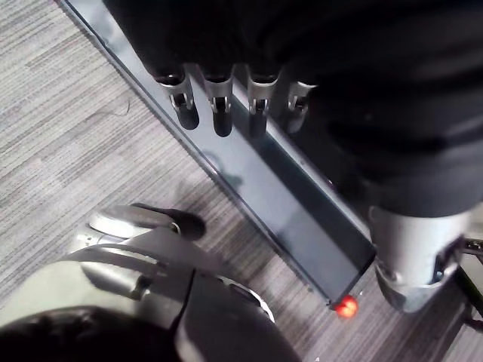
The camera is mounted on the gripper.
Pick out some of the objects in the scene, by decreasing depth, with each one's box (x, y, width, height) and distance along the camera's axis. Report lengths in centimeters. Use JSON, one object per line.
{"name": "small red ball", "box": [335, 296, 23, 23], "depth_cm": 54.5}
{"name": "gray metal tray", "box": [60, 0, 314, 305], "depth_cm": 46.8}

